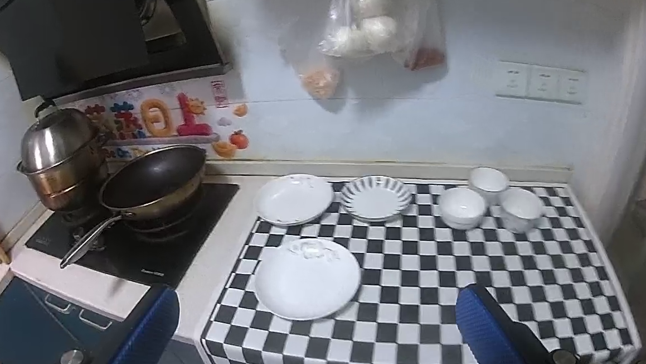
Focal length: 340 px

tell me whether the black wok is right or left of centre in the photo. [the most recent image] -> left
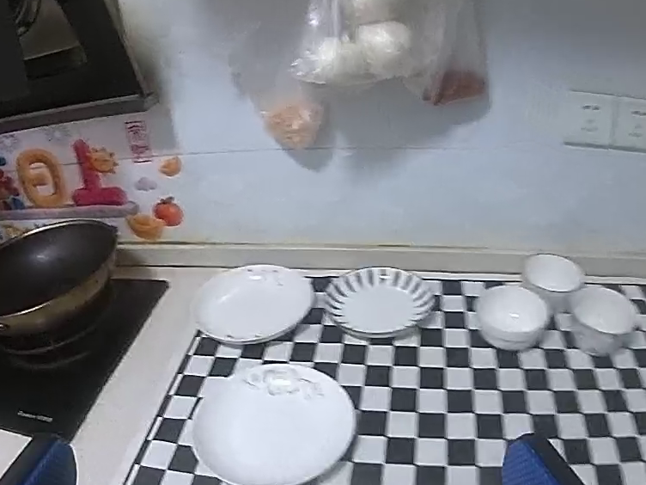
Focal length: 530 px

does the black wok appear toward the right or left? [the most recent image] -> left
